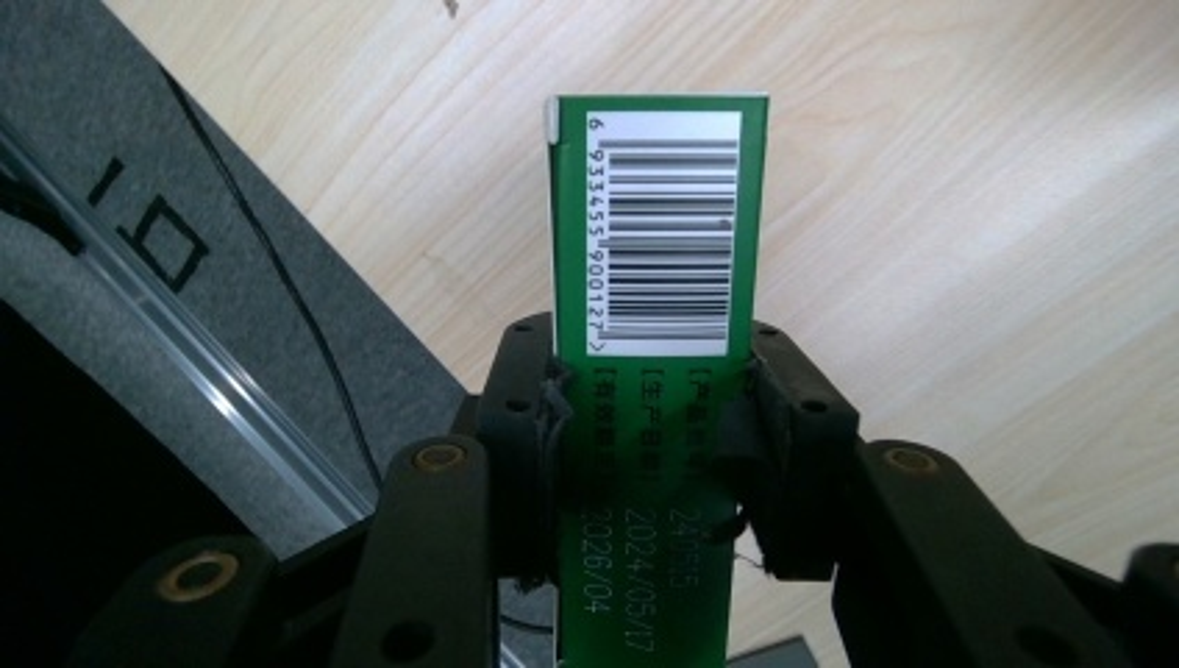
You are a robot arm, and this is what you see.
<question>What is the distance between the camera and the white barcode label? [mm]</question>
<answer>82</answer>
<question>Does a 10 millimetres opening suffice to grasp the white barcode label across its width?</question>
<answer>no</answer>
<question>What is the maximum extent of the white barcode label? [mm]</question>
<answer>34</answer>
